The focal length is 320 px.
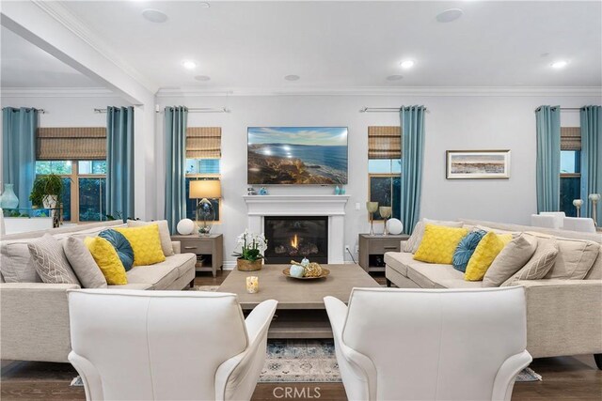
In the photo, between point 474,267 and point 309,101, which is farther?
point 309,101

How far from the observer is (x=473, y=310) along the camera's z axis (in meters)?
1.05

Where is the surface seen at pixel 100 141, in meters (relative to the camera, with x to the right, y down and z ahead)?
(-3.20, -0.94, 5.03)

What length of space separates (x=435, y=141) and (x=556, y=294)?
3461 mm

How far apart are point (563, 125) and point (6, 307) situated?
7021 mm

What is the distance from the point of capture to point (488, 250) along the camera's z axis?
2484mm

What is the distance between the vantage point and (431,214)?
16.6 feet

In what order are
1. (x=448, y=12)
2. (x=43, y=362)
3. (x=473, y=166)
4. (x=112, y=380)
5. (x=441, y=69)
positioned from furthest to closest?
1. (x=473, y=166)
2. (x=441, y=69)
3. (x=448, y=12)
4. (x=43, y=362)
5. (x=112, y=380)

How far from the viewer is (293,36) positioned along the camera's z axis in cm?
335

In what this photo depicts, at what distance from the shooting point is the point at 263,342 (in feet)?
4.95

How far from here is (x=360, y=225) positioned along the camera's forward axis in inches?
198

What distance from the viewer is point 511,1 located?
2770mm

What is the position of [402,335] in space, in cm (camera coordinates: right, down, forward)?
(34, 46, 107)

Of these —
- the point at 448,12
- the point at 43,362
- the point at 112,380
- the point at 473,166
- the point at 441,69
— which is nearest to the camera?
the point at 112,380

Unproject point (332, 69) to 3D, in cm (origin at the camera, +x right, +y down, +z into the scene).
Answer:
(43, -176, 427)

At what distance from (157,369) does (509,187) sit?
5540mm

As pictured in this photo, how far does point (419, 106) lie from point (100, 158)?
510 centimetres

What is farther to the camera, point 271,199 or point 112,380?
point 271,199

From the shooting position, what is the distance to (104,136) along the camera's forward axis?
5020mm

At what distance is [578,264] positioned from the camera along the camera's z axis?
2.09 metres

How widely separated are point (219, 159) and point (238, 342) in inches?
167

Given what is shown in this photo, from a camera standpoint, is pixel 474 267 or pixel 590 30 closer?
pixel 474 267

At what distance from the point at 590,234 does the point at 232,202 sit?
13.7ft
